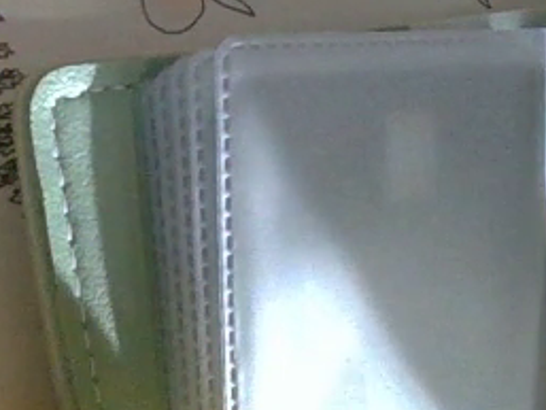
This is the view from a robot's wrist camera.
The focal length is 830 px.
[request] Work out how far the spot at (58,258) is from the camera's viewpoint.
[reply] ~3.4 inches
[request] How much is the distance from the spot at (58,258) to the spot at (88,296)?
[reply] ~0.2 inches
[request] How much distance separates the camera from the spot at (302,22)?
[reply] ~4.4 inches
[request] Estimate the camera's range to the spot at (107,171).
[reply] ~3.6 inches
